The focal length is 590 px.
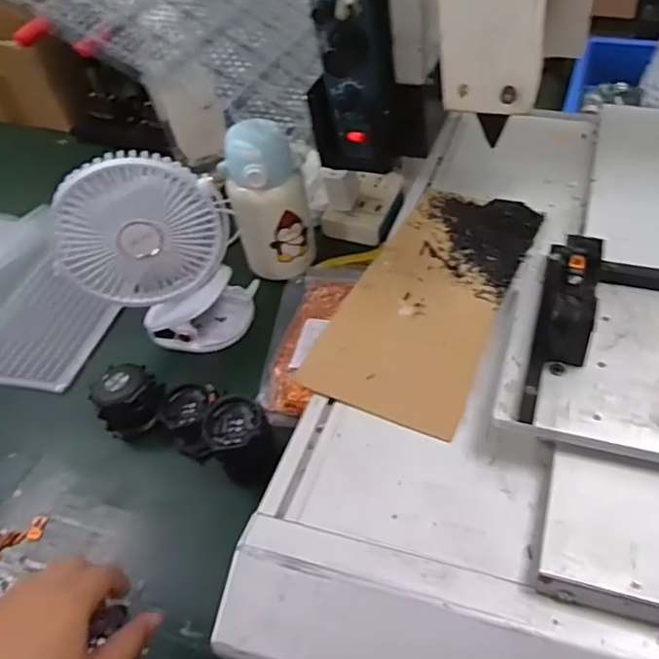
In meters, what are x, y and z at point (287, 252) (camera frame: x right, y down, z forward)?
(-0.044, -0.089, 0.689)

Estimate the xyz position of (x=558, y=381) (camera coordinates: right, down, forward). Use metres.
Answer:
(0.142, 0.032, 0.352)

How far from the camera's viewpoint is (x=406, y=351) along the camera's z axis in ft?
1.43

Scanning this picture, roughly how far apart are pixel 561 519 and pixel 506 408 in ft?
0.22

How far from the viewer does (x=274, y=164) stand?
1.999ft

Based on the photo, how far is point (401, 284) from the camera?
18.56 inches

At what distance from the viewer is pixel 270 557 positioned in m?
0.36

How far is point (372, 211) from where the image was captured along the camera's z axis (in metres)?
0.75

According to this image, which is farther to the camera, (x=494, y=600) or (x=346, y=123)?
(x=346, y=123)

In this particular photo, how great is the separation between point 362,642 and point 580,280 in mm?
234

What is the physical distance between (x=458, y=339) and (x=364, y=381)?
0.08 m

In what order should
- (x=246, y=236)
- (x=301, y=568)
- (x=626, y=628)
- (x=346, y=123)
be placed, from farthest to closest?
(x=246, y=236) → (x=346, y=123) → (x=301, y=568) → (x=626, y=628)

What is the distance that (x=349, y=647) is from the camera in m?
0.33

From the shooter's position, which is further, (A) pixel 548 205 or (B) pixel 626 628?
(A) pixel 548 205

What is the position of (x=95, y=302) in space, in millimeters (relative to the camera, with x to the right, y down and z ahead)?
(-260, -34, 727)

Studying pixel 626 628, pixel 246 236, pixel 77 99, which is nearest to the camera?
pixel 626 628

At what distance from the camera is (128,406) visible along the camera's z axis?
23.29 inches

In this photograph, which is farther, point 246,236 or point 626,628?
point 246,236

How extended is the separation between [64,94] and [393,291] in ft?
2.47

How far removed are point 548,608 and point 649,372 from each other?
14.9 cm

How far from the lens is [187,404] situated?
593 millimetres

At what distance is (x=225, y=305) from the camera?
0.69m

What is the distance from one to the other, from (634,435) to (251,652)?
0.24 m
